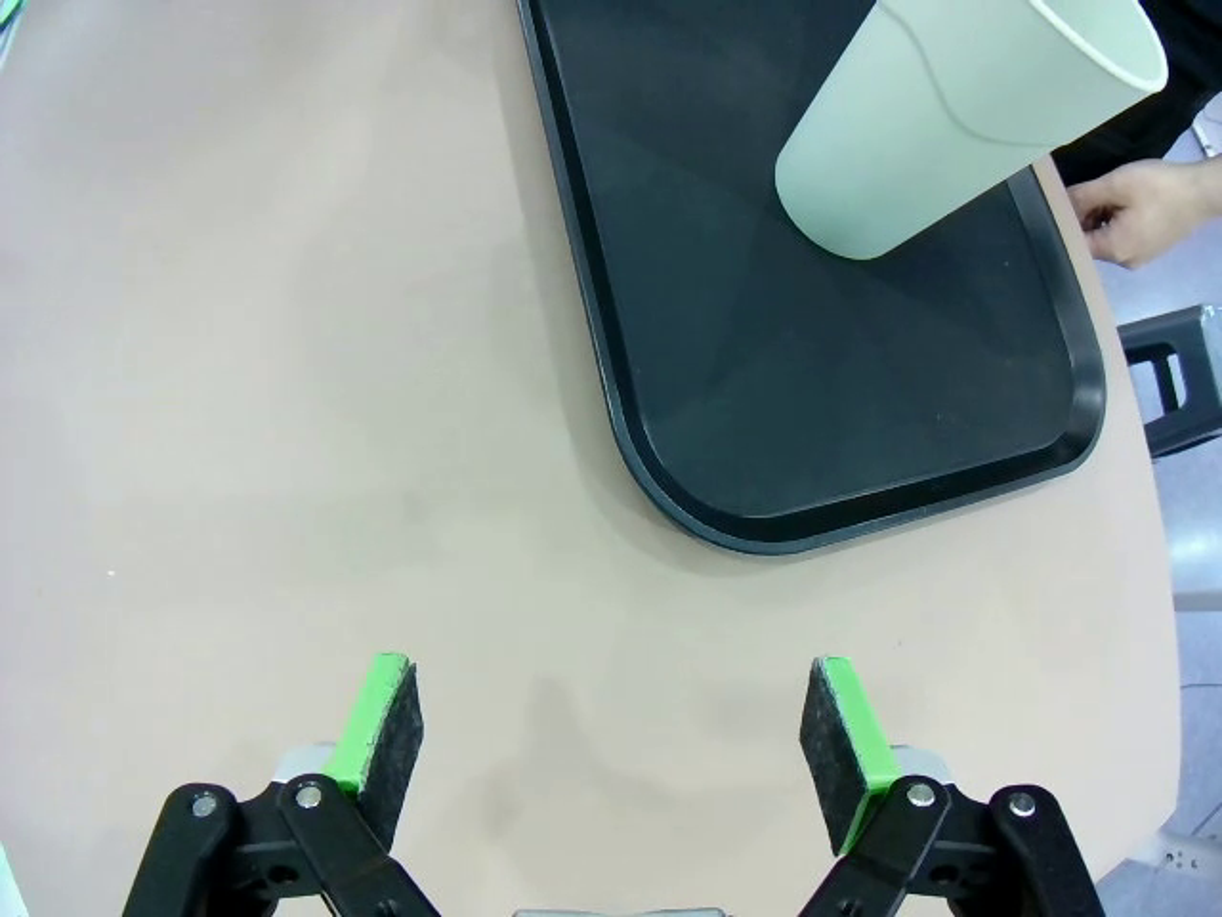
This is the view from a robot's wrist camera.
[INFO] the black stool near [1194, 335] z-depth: 102.2 cm
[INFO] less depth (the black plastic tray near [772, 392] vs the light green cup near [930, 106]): the light green cup
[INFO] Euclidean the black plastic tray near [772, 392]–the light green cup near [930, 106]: 12.6 cm
